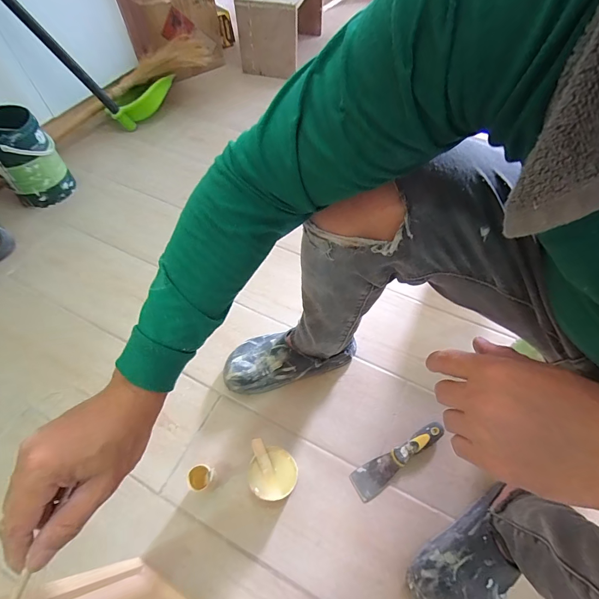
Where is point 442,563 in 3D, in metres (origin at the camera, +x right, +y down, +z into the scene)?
(0.212, 0.390, 0.496)

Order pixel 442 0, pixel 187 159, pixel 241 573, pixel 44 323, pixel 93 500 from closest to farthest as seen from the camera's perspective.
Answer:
pixel 442 0 → pixel 93 500 → pixel 241 573 → pixel 44 323 → pixel 187 159

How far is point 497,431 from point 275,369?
1.550 feet

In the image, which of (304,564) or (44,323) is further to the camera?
(44,323)

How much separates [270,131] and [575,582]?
1.755 ft

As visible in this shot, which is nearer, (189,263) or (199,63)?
(189,263)

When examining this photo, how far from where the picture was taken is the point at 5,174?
0.817 meters

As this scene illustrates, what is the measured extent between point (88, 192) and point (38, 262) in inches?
9.78

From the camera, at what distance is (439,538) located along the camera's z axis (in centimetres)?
53.0

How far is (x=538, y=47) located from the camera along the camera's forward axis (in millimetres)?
151

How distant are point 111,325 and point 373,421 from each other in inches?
23.58

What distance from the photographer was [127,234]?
0.881m

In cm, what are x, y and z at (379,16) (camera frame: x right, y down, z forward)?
(4.6, -16.2, 19.2)

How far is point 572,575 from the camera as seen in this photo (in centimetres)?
35.4

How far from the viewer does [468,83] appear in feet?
0.574

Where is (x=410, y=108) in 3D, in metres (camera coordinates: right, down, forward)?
(0.067, -0.115, 0.203)

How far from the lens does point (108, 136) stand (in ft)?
3.498

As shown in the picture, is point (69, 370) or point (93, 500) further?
point (69, 370)

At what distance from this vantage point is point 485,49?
161mm

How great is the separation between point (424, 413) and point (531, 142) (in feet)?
1.901

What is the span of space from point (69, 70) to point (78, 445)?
1.080 meters

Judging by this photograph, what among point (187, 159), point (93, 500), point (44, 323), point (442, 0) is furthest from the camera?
point (187, 159)

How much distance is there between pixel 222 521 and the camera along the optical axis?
1.862ft
